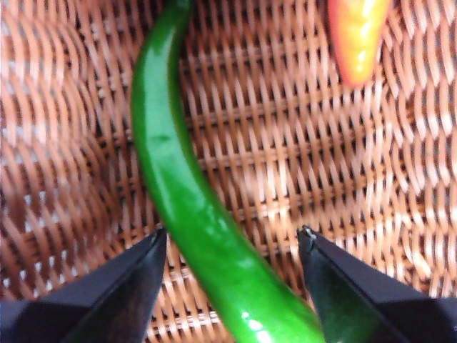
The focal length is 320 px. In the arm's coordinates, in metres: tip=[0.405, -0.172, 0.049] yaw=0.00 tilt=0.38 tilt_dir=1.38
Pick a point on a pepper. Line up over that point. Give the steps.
Pepper: pixel (258, 307)
Where the gripper would land: (236, 249)
Offset right in the image ≈ 0.007 m
Offset up in the image ≈ -0.020 m
Image right, in the arm's axes = (cos(yaw), sin(yaw)) = (cos(0.00), sin(0.00)) = (1.000, 0.000)
Image up, in the arm's axes = (-sin(yaw), cos(yaw)) = (0.000, 1.000)
Move = offset right * image right + offset up * image up = 0.007 * (1.000, 0.000) + (-0.020) * (0.000, 1.000) = (0.007, -0.020) m
Target = tip + move = (0.405, -0.172) + (0.007, -0.020) = (0.412, -0.192) m
Length of the move = sqrt(0.007^2 + (-0.020)^2) = 0.021 m
Lined up before the move (within 0.02 m)? 0.021 >= 0.02, so no
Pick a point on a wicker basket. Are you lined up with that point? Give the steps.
Wicker basket: pixel (297, 149)
Where the gripper would land: (236, 249)
Offset right in the image ≈ 0.030 m
Offset up in the image ≈ 0.040 m
Image right, in the arm's axes = (cos(yaw), sin(yaw)) = (cos(0.00), sin(0.00)) = (1.000, 0.000)
Image up, in the arm's axes = (-sin(yaw), cos(yaw)) = (0.000, 1.000)
Move = offset right * image right + offset up * image up = 0.030 * (1.000, 0.000) + 0.040 * (0.000, 1.000) = (0.030, 0.040) m
Target = tip + move = (0.405, -0.172) + (0.030, 0.040) = (0.435, -0.132) m
Length of the move = sqrt(0.030^2 + 0.040^2) = 0.050 m
Lined up (within 0.02 m)? 0.050 >= 0.02, so no
